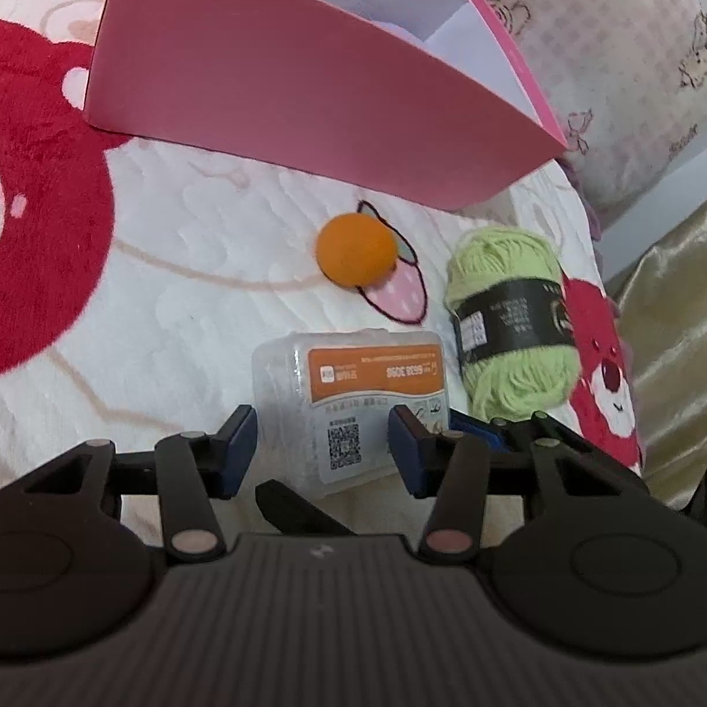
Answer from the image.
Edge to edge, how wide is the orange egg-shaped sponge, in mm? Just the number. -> 45
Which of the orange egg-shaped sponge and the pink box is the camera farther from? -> orange egg-shaped sponge
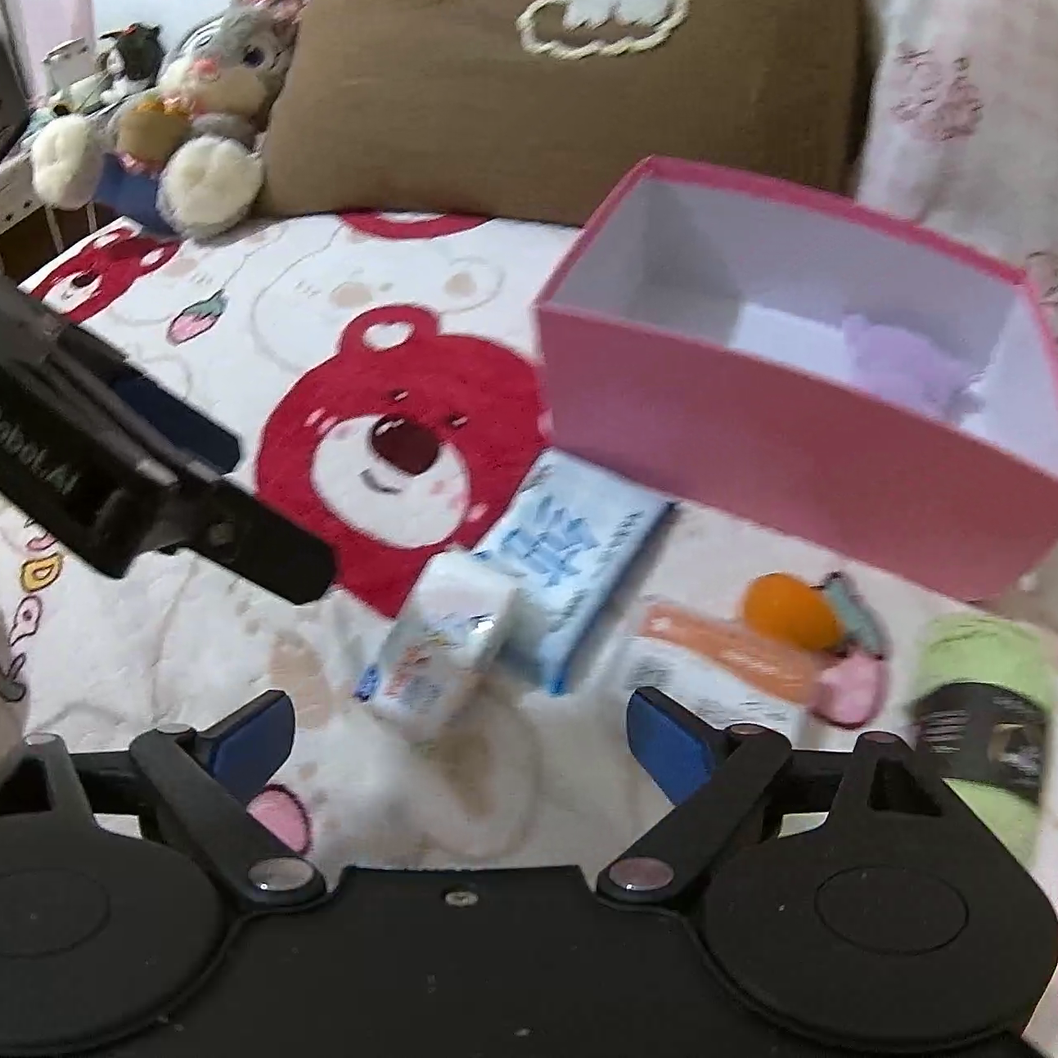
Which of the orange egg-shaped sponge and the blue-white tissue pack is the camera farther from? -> blue-white tissue pack
